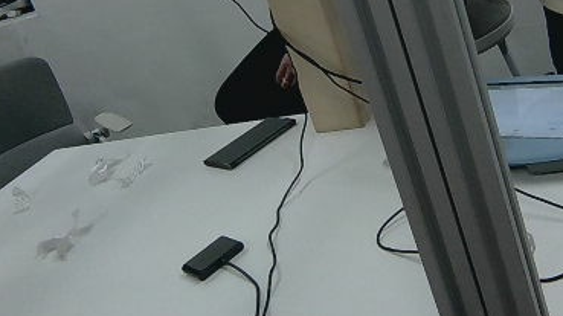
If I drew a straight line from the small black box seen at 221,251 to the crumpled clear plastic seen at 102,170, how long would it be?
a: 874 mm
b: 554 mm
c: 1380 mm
b
